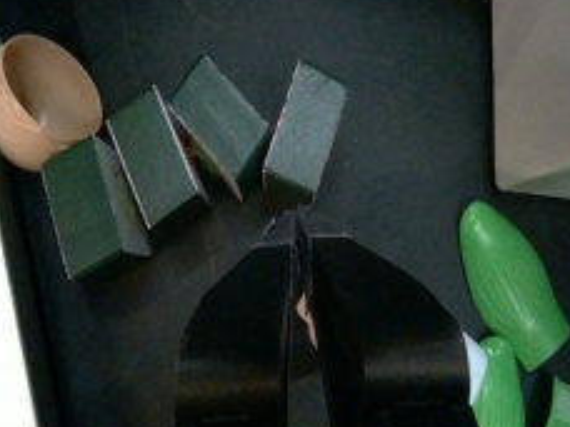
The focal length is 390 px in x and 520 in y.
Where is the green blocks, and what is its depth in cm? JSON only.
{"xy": [178, 143], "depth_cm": 14.6}
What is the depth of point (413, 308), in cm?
7.9
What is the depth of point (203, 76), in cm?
15.0
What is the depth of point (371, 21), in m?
0.194
